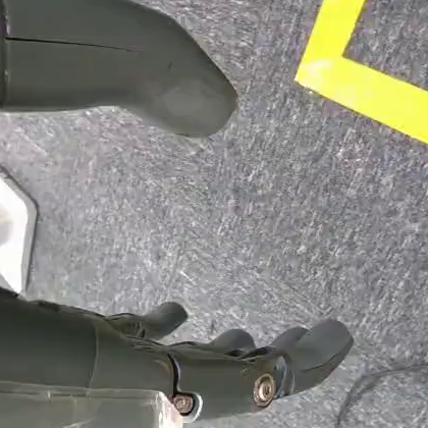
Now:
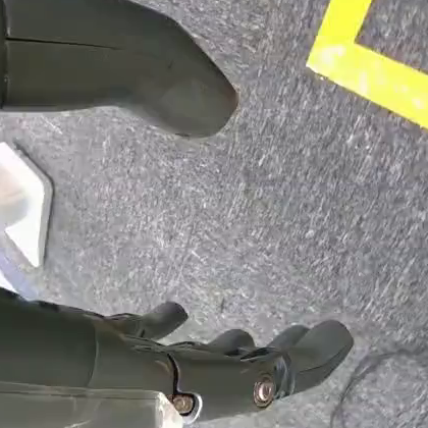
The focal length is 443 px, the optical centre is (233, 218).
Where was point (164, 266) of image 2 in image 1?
[152, 288]
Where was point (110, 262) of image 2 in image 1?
[96, 285]
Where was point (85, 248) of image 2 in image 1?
[69, 271]
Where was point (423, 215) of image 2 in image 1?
[416, 227]
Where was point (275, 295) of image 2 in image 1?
[267, 314]
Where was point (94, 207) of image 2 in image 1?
[79, 229]
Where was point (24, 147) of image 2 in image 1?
[8, 169]
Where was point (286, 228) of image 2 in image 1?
[278, 245]
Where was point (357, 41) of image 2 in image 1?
[345, 55]
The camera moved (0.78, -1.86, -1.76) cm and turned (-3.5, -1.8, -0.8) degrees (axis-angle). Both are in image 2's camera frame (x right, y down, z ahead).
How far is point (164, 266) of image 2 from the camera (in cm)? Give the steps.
Match in image 1: (152, 288)
Lens distortion: small
With the camera's turn undone = (152, 288) rotated by (3.5, 1.8, 0.8) degrees = (166, 259)
Shift in y = 259 - 266 = -7 px, too small to triangulate
Estimated depth ~ 112.9 cm
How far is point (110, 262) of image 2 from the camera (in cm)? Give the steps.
Match in image 1: (96, 285)
Lens distortion: small
With the camera's turn undone = (96, 285) rotated by (3.5, 1.8, 0.8) degrees = (111, 255)
Shift in y = 255 - 262 = -7 px, too small to triangulate
Estimated depth ~ 128.8 cm
